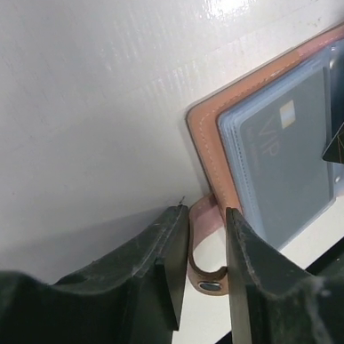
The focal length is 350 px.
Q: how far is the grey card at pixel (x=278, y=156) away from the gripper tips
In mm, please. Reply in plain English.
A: It's 43 mm.
